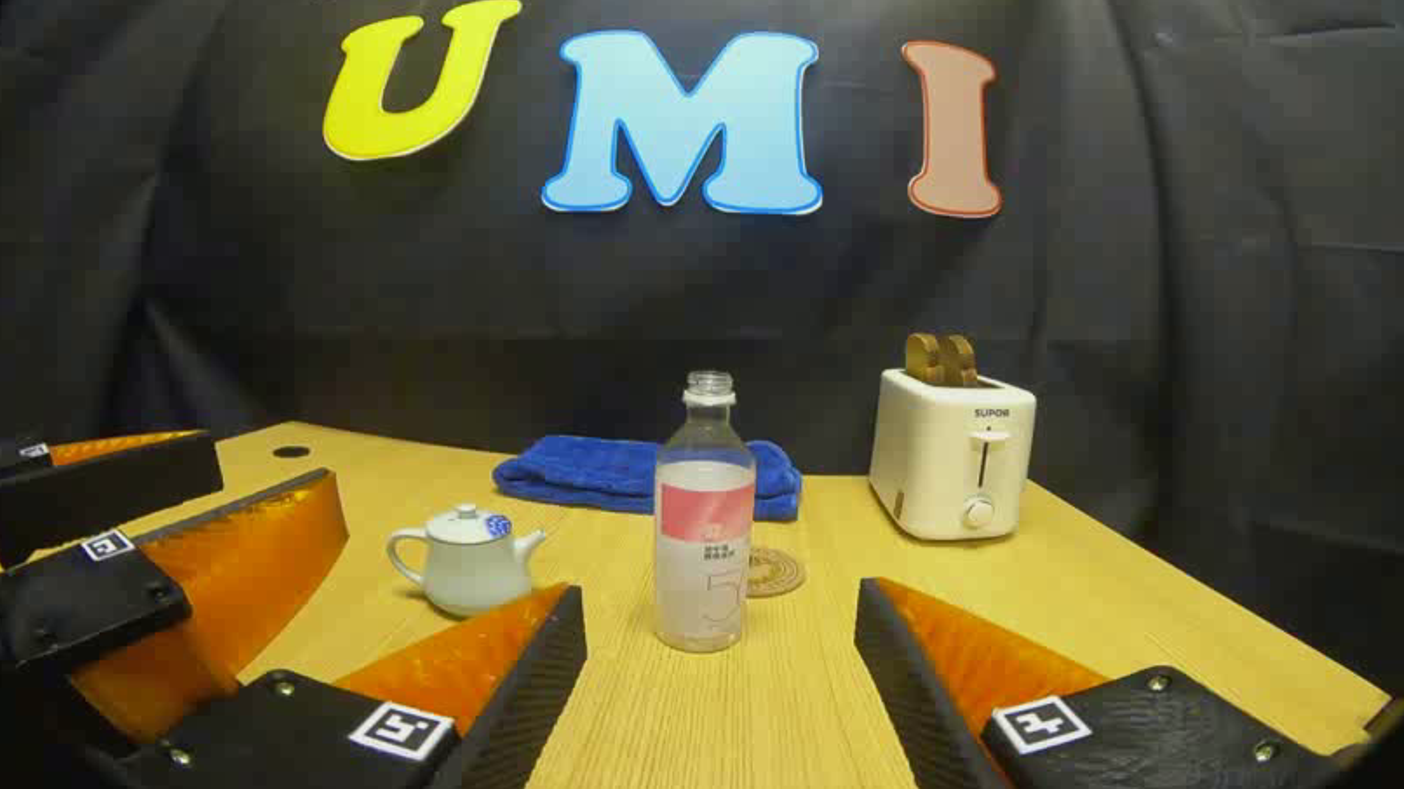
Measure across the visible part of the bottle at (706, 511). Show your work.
Physical span: about 5.2 cm
Opposite edges: (654, 511), (751, 511)
Span in pixels = 751 - 654 = 97 px
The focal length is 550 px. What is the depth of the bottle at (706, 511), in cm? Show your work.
Depth = focal length * physical span / span in pixels = 550 * 5.2 / 97 = 29.5 cm
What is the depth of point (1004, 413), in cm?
42.9
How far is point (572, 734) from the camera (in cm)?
20.9
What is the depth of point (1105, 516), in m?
0.652
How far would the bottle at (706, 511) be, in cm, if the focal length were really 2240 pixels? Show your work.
Depth = focal length * physical span / span in pixels = 2240 * 5.2 / 97 = 120.1 cm
